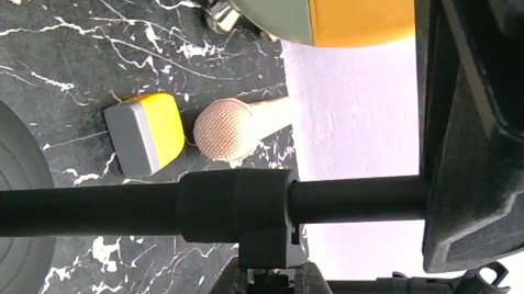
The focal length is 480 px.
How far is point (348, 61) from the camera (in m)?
0.596
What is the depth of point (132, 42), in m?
0.303
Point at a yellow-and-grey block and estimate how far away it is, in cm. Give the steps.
Location: (142, 120)
Edges: (135, 97), (159, 169)
Apparent size = sqrt((159 - 135)^2 + (169 - 97)^2) = 76 px
Real size ≈ 4.4 cm
Depth = focal length * real size / apparent size = 480 * 4.4 / 76 = 27.8 cm
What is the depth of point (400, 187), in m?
0.121
